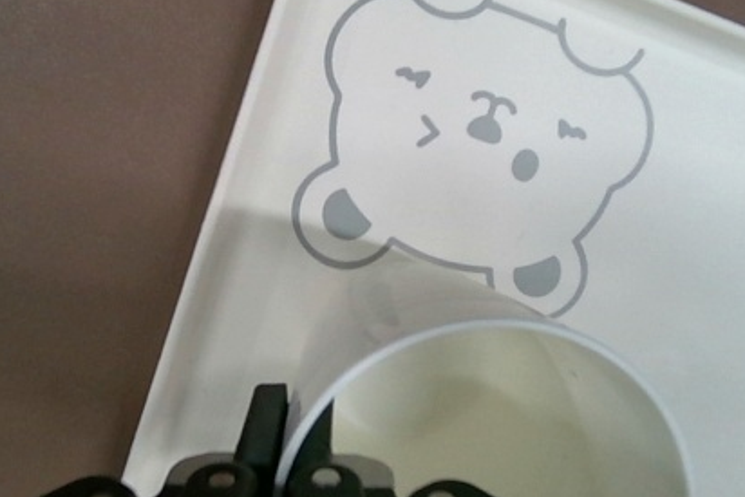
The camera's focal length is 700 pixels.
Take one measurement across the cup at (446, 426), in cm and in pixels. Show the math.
Physical size ~ 7.4 cm
Endpoints: (287, 431), (670, 419)
Apparent size = sqrt((670 - 287)**2 + (431 - 419)**2) = 383 px
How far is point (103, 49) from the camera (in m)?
0.19
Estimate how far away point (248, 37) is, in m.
0.20
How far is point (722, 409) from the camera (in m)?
0.23
